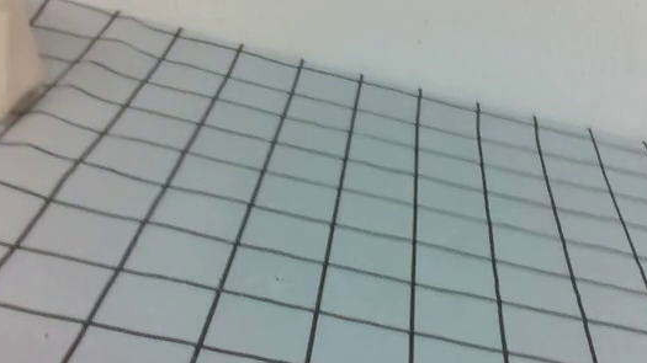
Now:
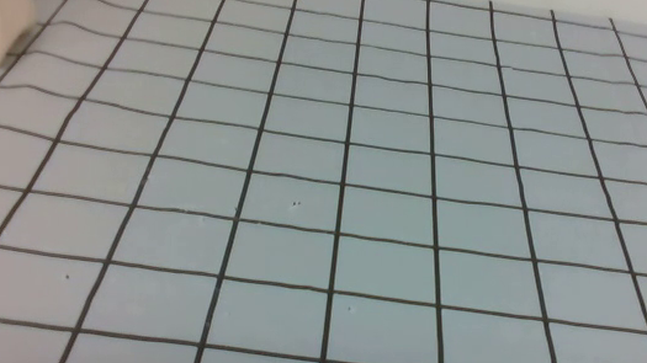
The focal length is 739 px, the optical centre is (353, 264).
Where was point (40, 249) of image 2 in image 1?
[22, 305]
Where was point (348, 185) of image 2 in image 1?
[330, 265]
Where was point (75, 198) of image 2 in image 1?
[63, 257]
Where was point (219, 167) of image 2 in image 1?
[207, 238]
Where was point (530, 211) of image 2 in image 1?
[504, 303]
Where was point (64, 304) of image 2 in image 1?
[40, 362]
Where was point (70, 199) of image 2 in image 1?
[58, 258]
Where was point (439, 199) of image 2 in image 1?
[417, 286]
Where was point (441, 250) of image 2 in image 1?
[417, 335]
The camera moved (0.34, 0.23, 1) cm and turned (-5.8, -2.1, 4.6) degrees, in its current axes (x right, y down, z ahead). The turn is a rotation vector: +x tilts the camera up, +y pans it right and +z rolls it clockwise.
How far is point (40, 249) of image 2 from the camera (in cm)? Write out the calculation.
Match in image 1: (22, 305)
Lens distortion: small
Without the rotation = (22, 305) rotated by (5.8, 2.1, -4.6) degrees = (56, 255)
Disparity in x = 56 - 40 = 16 px
Pixels from centre = 56 - 353 = -297 px
Depth = (focal length * move right - pixels from centre * move ahead) / disparity = (739 * 0.34 - (-297) * 1) / 16 = (251.26 - (-297)) / 16 = 548.26 / 16 = 34.3 cm
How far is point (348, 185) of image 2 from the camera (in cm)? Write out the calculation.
Match in image 1: (330, 265)
Lens distortion: small
Without the rotation = (330, 265) rotated by (5.8, 2.1, -4.6) degrees = (354, 191)
Disparity in x = 354 - 348 = 6 px, too small to triangulate
Estimated depth ≈ 41.4 cm
